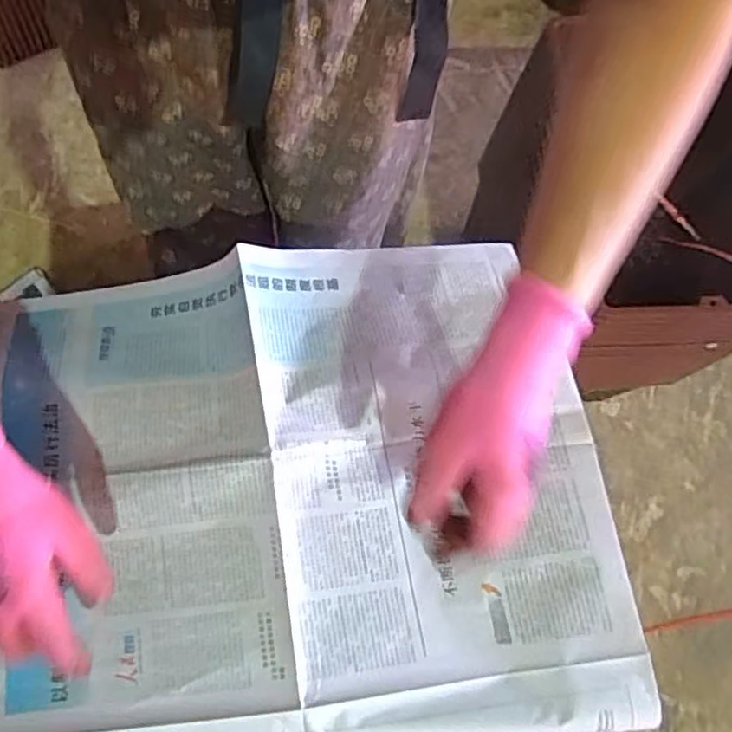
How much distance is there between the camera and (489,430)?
0.357m

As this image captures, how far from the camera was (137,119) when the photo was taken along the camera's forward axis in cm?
62.3

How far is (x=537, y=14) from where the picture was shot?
1785 mm

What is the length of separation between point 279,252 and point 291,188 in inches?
6.61

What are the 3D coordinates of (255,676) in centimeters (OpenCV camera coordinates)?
(-8.5, 23.7, 43.5)

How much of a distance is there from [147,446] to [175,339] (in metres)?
0.106

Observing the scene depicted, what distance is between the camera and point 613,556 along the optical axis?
0.500 m

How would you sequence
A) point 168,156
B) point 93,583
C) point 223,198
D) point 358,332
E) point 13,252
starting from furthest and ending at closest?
point 13,252 > point 223,198 > point 168,156 > point 358,332 > point 93,583

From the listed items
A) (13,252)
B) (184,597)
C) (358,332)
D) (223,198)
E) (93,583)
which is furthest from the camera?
(13,252)

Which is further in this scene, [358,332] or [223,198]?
[223,198]

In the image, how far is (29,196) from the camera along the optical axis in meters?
1.393

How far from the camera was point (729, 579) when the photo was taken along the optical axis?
1.328m

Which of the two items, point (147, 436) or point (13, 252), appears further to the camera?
point (13, 252)

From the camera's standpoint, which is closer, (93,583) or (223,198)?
(93,583)

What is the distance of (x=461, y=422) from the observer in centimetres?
36.7

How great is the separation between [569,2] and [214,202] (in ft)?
4.257

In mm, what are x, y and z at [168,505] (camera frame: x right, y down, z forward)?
(-159, 112, 463)

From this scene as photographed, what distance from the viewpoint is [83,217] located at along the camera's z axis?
4.520 feet

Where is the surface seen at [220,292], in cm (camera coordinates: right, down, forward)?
(-13.5, -6.4, 55.6)

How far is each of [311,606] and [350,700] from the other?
7.5cm

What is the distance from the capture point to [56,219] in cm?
137.7

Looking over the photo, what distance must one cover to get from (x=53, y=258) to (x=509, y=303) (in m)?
1.232

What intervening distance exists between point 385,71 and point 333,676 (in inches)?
20.32
